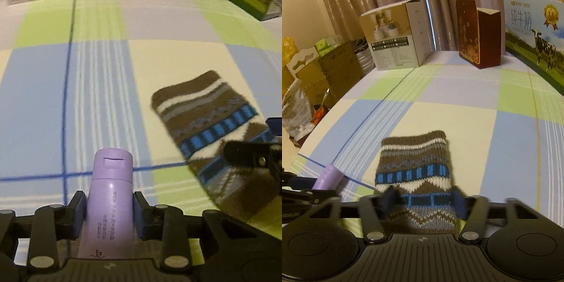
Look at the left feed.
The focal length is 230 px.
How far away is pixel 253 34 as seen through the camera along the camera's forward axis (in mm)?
341

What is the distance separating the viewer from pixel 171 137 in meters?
0.206

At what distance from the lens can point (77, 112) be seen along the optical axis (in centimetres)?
20.4

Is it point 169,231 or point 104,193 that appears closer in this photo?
point 169,231

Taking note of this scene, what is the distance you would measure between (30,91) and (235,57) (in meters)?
0.265

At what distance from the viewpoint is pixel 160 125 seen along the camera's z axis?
8.32 inches

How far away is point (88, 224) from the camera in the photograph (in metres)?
0.128

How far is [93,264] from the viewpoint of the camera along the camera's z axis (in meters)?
0.059

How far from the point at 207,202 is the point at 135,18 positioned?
26.5 cm

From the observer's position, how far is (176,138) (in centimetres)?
19.7

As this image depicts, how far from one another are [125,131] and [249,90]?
169 millimetres

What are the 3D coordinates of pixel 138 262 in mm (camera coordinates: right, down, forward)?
(0, 36, 62)

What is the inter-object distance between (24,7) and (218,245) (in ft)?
1.301

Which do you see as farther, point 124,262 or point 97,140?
point 97,140

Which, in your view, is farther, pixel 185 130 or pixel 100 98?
pixel 100 98

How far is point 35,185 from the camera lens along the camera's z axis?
0.165m

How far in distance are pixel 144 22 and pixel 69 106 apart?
0.596 feet

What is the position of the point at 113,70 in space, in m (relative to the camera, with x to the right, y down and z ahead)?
(-0.028, -0.075, 0.238)

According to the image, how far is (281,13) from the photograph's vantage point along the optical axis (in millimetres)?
454

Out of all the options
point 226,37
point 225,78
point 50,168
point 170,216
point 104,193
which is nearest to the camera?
point 170,216

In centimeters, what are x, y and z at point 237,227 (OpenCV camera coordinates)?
(4.0, 3.5, 8.3)

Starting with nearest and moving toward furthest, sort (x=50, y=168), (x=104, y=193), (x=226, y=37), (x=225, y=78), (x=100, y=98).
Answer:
(x=104, y=193) < (x=50, y=168) < (x=100, y=98) < (x=225, y=78) < (x=226, y=37)

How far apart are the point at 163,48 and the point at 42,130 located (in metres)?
0.177
